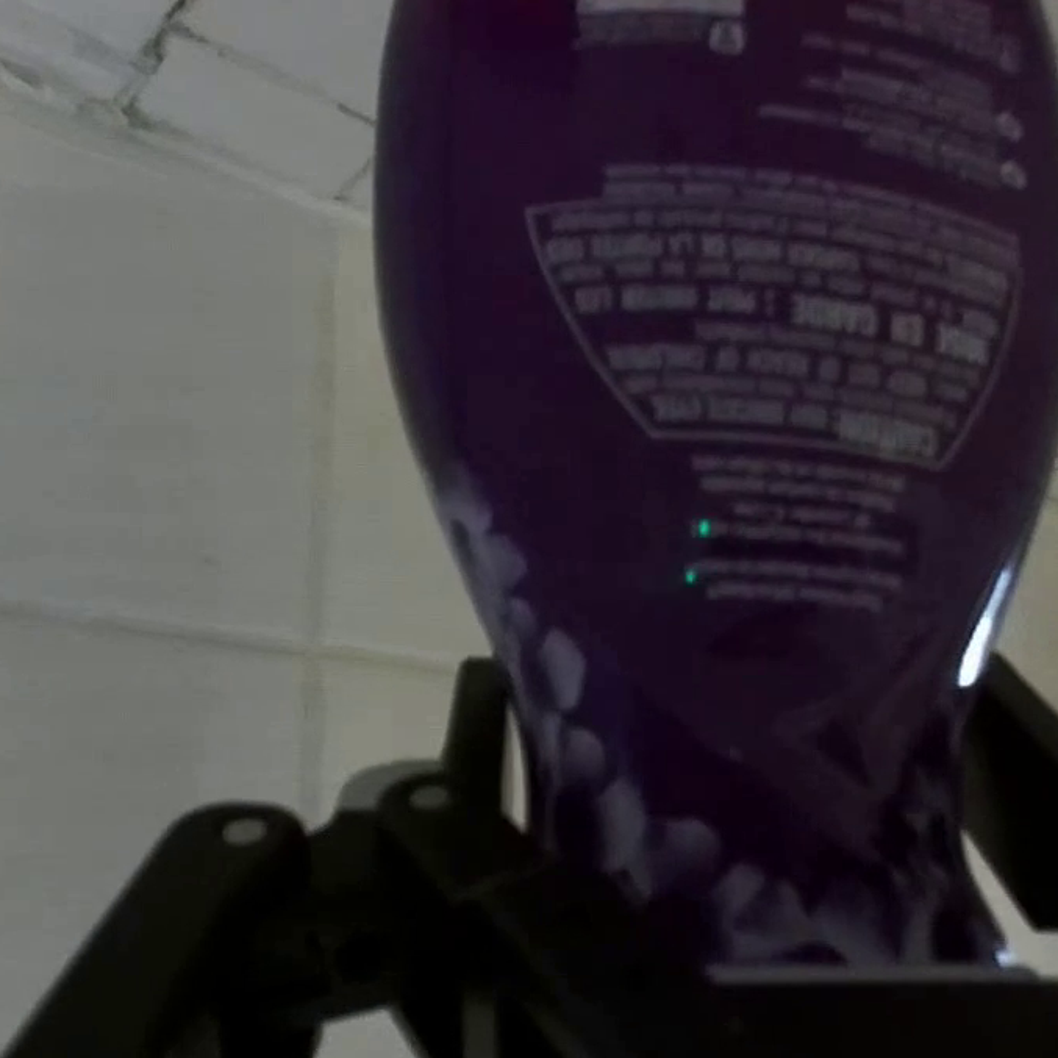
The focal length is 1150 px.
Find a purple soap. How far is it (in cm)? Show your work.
Pixel: (729, 244)
Edge pixels: (428, 482), (1046, 482)
Size in pixels = 1046 - 428 = 618 px
Physical size ≈ 7.7 cm
Depth = focal length · physical size / size in pixels = 1150 · 7.7 / 618 = 14.3 cm
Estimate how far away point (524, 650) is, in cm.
13.6
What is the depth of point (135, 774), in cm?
22.9
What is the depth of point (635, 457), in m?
0.13
